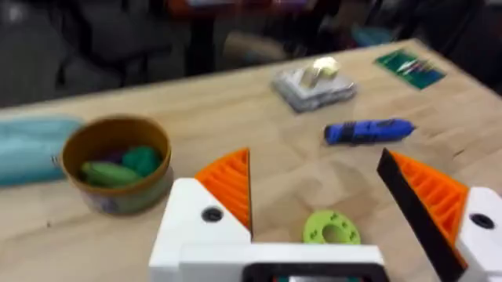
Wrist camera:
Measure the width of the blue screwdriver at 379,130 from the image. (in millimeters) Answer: 48 millimeters
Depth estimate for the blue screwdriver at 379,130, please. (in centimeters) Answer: 59.8 centimeters
